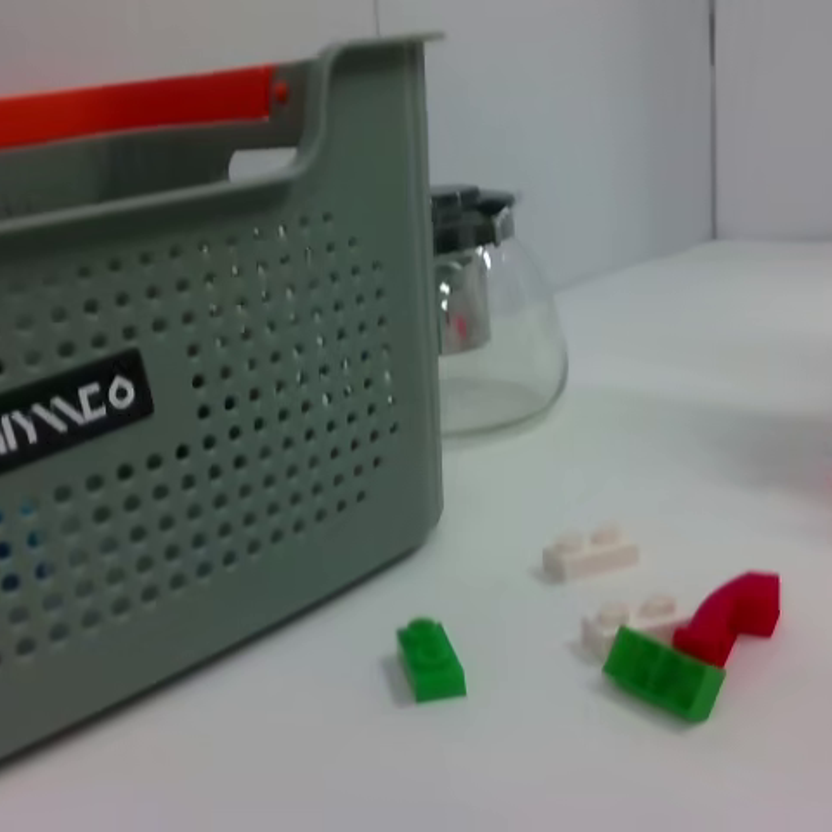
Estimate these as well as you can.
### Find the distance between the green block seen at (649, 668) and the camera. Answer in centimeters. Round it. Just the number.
31

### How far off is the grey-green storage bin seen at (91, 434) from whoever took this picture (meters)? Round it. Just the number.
0.31

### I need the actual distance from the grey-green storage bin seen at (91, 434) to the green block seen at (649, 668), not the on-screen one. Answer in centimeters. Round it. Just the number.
18

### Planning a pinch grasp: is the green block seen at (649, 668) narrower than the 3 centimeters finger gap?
yes

